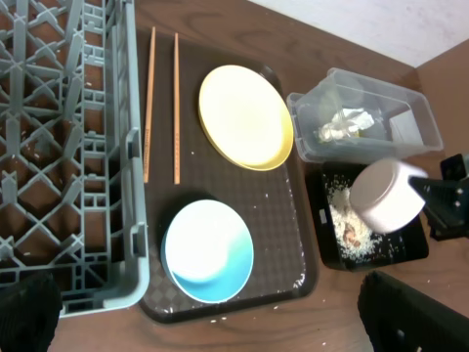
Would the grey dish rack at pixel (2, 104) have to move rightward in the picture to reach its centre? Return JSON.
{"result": "yes"}
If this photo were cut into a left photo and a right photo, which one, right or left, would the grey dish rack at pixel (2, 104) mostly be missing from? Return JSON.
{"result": "right"}
